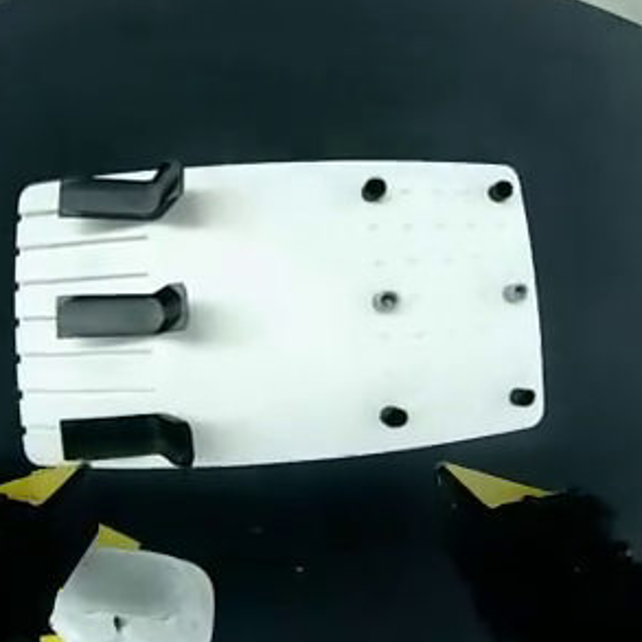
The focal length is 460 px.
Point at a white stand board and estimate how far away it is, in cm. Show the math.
Pixel: (292, 358)
Endpoints: (266, 165), (287, 460)
Apparent size = √((287 - 266)² + (460 - 165)²) = 296 px
Real size ≈ 15.7 cm
Distance = focal length · real size / apparent size = 460 · 15.7 / 296 = 24.4 cm
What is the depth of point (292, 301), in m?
0.236
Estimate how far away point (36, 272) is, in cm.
23.3
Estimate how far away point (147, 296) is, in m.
0.214
